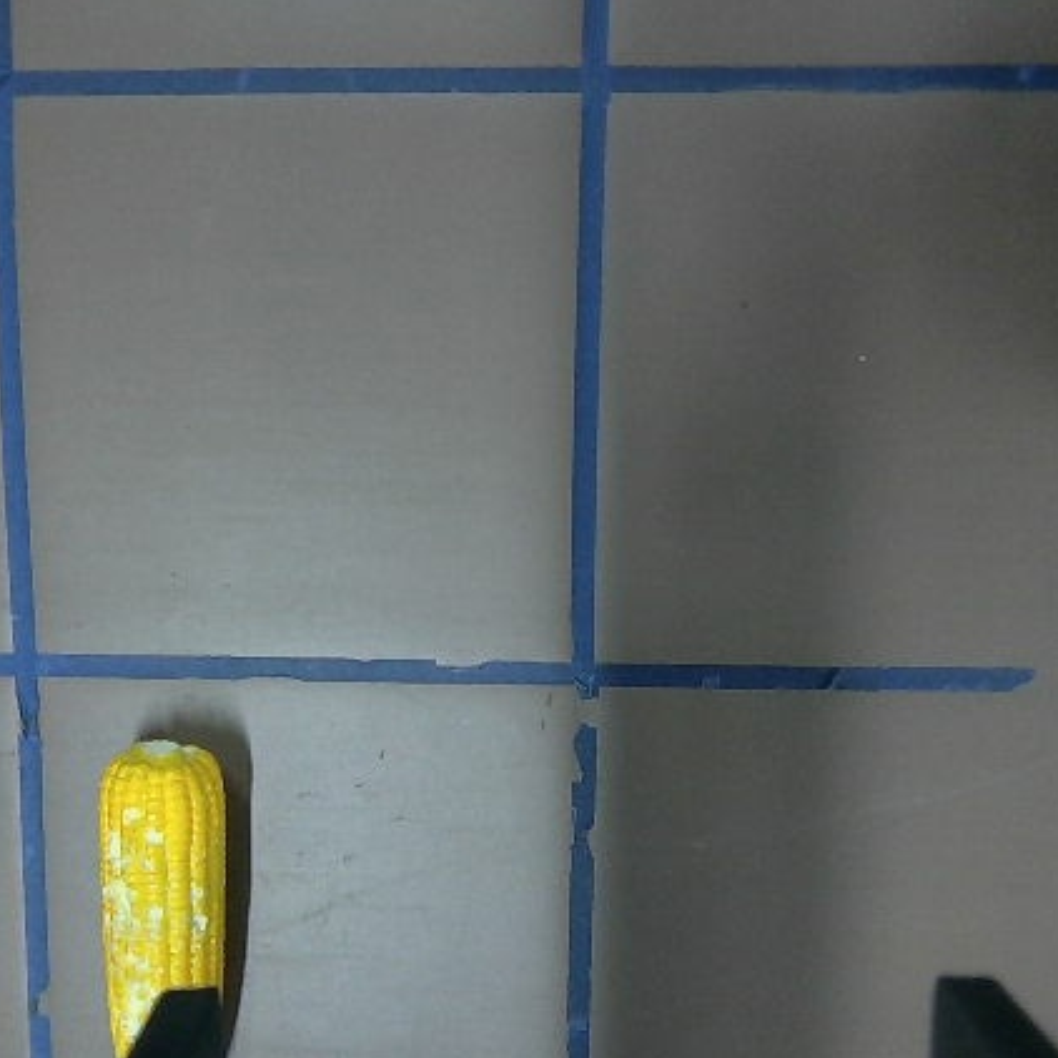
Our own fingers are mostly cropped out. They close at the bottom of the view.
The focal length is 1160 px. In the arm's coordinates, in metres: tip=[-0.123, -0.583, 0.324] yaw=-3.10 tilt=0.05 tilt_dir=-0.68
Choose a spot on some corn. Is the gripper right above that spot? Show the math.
Corn: at (161, 803)
Spot straight below the gripper: (543, 666)
Gap right in the image ≈ -0.151 m
Gap up in the image ≈ -0.046 m
Image right, in the arm's axes = (cos(yaw), sin(yaw)) = (cos(-3.10), sin(-3.10)) = (-0.999, -0.042)
Image up, in the arm's axes = (-sin(yaw), cos(yaw)) = (0.042, -0.999)
Move = gap right * image right + gap up * image up = -0.151 * (-0.999, -0.042) + (-0.046) * (0.042, -0.999) = (0.149, 0.052) m
Target = tip + move = (-0.123, -0.583) + (0.149, 0.052) = (0.026, -0.531) m
Length of the move = sqrt(0.149^2 + 0.052^2) = 0.158 m
Lined up (within 0.02 m)? 0.158 >= 0.02, so no
